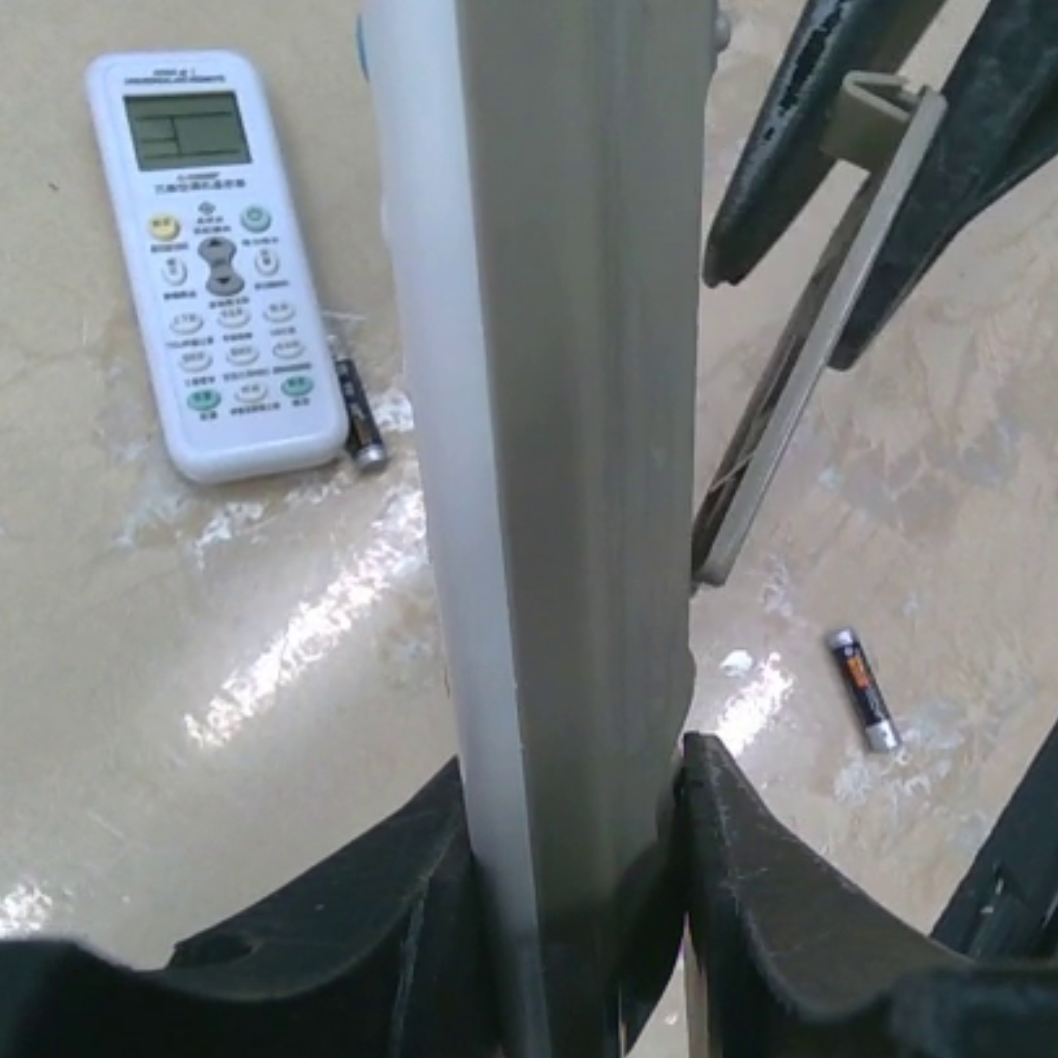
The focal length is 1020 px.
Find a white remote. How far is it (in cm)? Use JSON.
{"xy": [245, 391], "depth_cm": 28.1}
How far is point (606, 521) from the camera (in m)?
0.08
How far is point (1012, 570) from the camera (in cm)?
37.9
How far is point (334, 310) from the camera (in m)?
0.32
